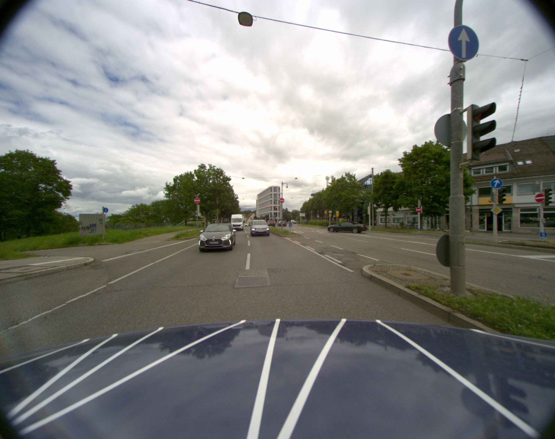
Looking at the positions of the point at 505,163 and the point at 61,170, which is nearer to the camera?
the point at 505,163

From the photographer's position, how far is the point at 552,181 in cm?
2199

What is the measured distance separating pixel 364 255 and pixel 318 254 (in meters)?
2.26

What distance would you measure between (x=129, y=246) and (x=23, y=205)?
93.9 feet

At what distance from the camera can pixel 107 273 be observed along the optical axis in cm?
664

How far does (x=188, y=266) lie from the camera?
7.32 m

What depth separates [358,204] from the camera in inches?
1773

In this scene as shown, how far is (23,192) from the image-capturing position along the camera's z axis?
29.3 m

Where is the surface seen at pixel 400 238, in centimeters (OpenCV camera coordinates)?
(1223, 166, 1953)

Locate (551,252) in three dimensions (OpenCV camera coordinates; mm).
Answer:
(15478, 1746, 11051)

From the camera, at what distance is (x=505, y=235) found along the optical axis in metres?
24.3

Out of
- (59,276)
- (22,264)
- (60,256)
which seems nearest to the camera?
(59,276)

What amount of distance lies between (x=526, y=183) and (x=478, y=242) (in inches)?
639

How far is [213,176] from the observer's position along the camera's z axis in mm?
27038

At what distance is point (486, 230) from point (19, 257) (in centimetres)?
4239

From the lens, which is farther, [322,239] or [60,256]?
[322,239]

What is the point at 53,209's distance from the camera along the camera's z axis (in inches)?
1140

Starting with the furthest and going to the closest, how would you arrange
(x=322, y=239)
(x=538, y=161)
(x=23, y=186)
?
(x=23, y=186)
(x=538, y=161)
(x=322, y=239)

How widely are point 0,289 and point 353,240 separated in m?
17.8

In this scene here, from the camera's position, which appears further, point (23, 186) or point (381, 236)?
point (23, 186)

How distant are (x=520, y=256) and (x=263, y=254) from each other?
12.6 meters

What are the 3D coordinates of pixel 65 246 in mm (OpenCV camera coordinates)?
(-16148, 1870, 14779)

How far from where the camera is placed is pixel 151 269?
23.3ft
